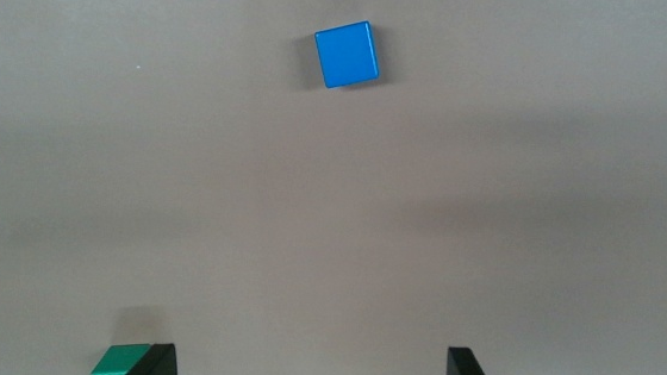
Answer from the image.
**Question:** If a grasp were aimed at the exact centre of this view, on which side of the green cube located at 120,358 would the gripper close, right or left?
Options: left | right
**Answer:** right

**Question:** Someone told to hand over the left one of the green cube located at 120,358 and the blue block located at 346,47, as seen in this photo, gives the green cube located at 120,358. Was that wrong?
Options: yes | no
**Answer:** no

